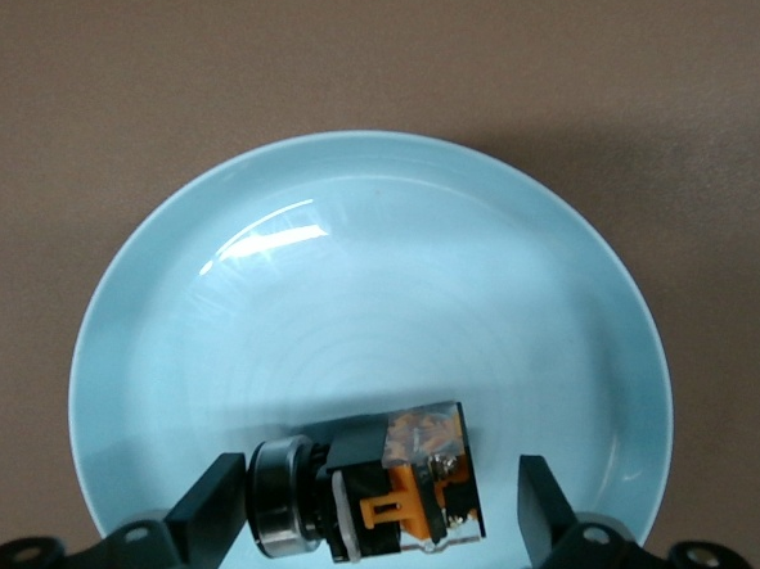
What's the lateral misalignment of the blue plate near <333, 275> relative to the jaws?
It's 1.5 cm to the left.
